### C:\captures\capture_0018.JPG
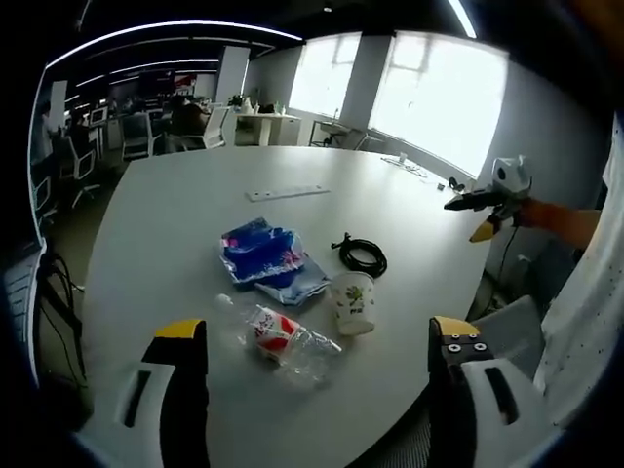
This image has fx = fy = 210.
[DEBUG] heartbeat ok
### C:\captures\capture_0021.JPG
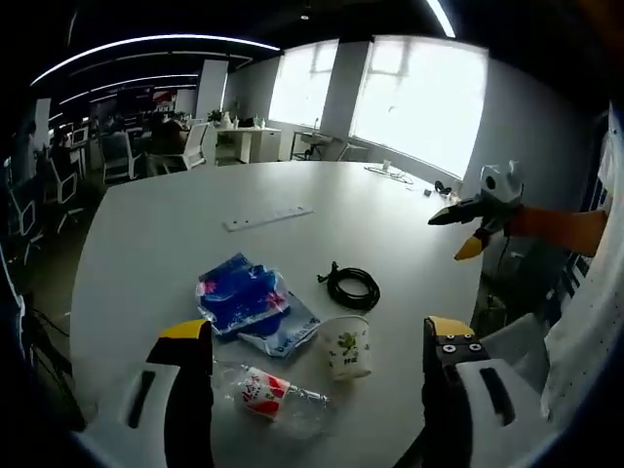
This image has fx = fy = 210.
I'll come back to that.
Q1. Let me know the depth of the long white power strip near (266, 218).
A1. 579 mm

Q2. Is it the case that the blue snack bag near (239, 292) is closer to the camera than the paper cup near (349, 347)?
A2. Nope

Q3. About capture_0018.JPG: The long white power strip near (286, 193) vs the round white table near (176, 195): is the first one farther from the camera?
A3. Yep

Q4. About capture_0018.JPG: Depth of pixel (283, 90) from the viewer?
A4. 4098 mm

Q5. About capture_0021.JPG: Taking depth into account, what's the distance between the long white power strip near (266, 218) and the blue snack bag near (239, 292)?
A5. 316 mm

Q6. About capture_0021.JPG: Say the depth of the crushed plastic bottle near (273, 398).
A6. 158 mm

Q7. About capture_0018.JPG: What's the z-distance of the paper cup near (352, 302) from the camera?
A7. 270 mm

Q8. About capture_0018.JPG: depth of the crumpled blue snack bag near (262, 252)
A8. 343 mm

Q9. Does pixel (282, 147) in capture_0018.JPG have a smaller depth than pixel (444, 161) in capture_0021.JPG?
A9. Yep

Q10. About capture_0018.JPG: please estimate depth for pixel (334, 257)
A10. 427 mm

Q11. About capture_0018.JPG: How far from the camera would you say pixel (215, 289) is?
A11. 292 mm

